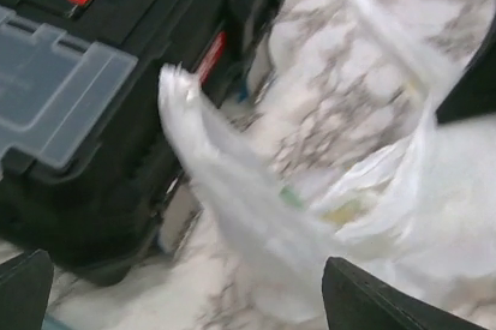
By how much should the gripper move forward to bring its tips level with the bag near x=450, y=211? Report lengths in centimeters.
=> 16.2
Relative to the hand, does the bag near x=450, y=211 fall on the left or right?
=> right
